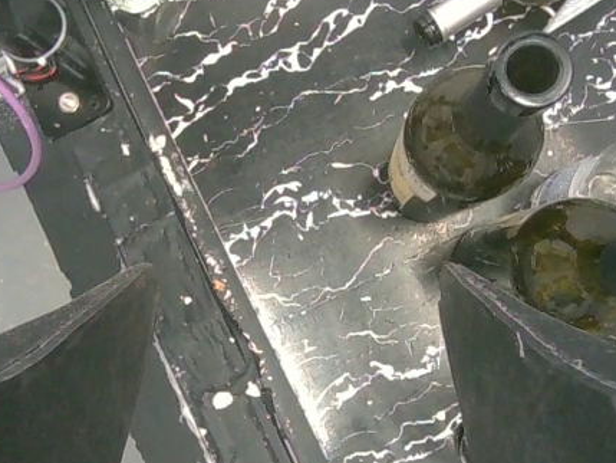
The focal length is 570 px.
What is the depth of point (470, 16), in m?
0.453
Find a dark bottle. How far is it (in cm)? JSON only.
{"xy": [471, 138], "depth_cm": 26.5}
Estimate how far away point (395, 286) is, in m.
0.484
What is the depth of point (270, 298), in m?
0.491
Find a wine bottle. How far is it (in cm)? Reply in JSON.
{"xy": [580, 260], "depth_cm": 26.3}
